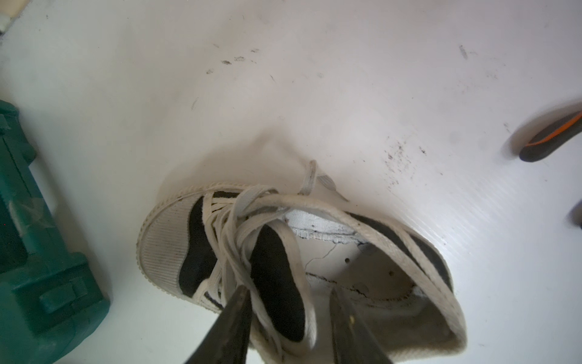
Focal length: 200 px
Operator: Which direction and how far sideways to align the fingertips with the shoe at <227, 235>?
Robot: Something like 3 centimetres left.
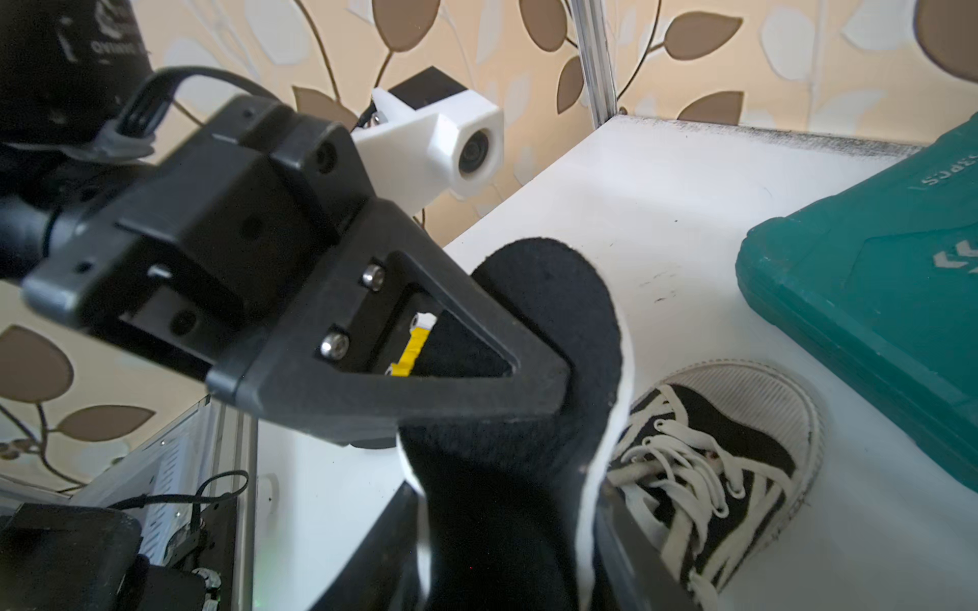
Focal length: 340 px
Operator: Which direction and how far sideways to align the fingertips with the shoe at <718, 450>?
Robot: Something like 12 centimetres right.
